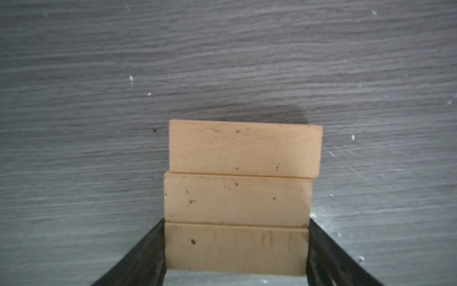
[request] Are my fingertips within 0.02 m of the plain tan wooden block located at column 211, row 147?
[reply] no
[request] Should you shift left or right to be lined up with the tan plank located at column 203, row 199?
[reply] left
